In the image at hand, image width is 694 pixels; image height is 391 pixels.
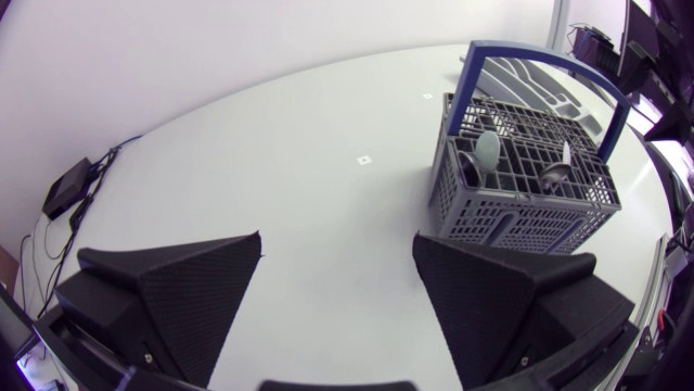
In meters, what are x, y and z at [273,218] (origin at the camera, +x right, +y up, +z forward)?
(-0.082, -0.054, 0.308)

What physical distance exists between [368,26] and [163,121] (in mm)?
617

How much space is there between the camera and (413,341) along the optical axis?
0.636 ft

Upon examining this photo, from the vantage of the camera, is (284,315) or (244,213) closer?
(284,315)

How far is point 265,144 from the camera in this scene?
410mm

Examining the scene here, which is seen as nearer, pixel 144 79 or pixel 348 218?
pixel 348 218

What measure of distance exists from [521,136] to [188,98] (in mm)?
677

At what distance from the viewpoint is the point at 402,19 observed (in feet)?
1.97

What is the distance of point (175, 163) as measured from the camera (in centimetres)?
41.1

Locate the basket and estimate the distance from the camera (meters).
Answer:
(526, 178), 0.163 meters

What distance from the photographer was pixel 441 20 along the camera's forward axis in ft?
2.10

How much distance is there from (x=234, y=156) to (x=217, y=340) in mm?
372

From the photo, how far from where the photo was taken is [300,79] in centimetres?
56.5

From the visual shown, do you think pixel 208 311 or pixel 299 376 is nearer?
pixel 208 311

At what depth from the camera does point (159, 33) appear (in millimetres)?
378

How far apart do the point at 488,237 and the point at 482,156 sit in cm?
7.3

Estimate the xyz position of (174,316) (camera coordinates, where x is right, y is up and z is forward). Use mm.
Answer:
(-43, -37, 46)

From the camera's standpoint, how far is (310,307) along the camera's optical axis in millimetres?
229
